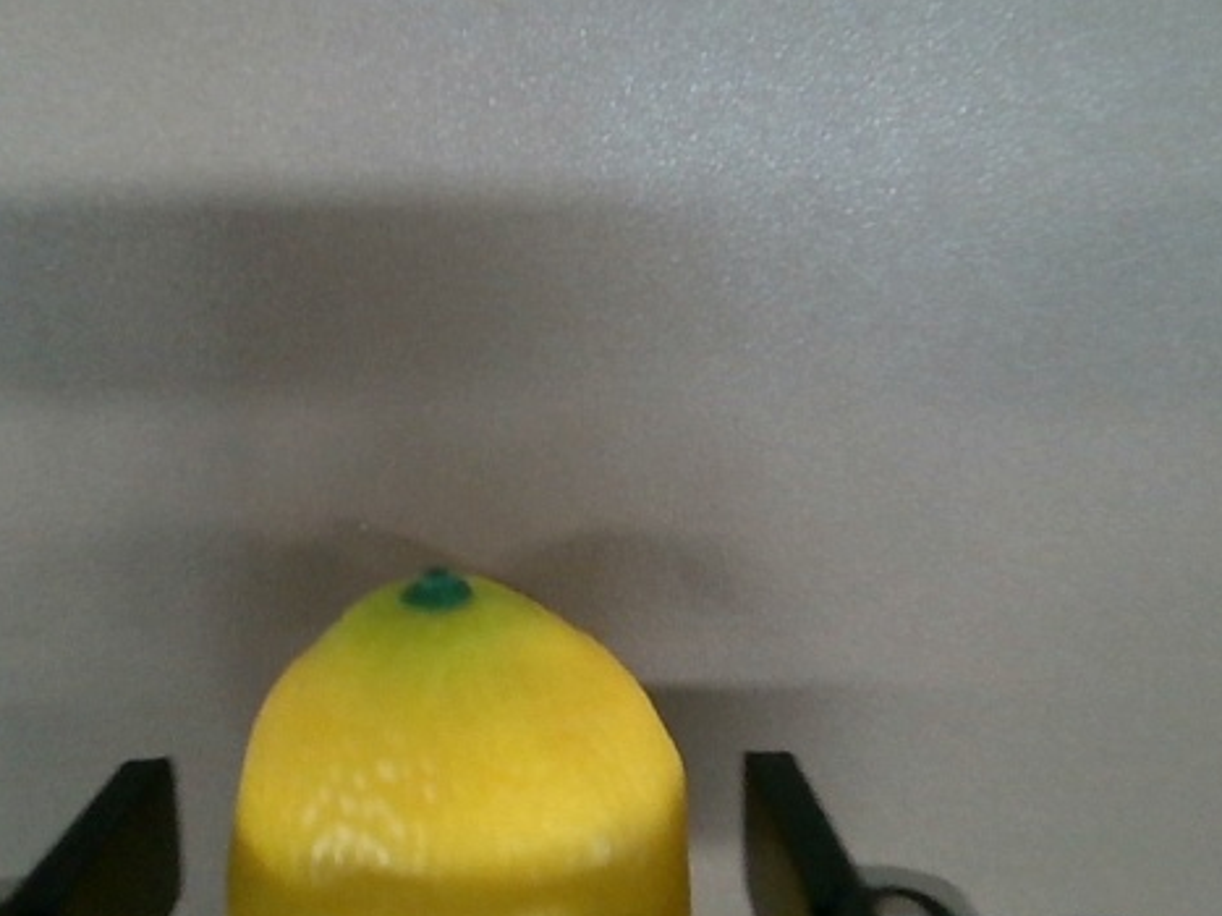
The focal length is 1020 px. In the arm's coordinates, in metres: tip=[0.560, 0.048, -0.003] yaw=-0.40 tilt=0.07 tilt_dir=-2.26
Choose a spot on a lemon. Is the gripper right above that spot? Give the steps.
Lemon: at (459, 825)
Going straight down, the gripper lands at: (460, 778)
Error right in the picture ≈ 0.004 m
Error up in the picture ≈ 0.021 m (as if seen from straight overhead; perspective puts the point's pixel below the landing spot)
Picture right, in the arm's axes = (cos(yaw), sin(yaw)) = (cos(-0.40), sin(-0.40)) = (0.921, -0.389)
Picture up, in the arm's axes = (-sin(yaw), cos(yaw)) = (0.389, 0.921)
Move = error right · picture right + error up · picture up = 0.004 · (0.921, -0.389) + 0.021 · (0.389, 0.921) = (0.012, 0.018) m
Target = tip + move = (0.560, 0.048) + (0.012, 0.018) = (0.572, 0.066) m
Distance to move = √(0.012² + 0.018²) = 0.022 m
Lined up (within 0.02 m)? 0.022 ≥ 0.02, so no
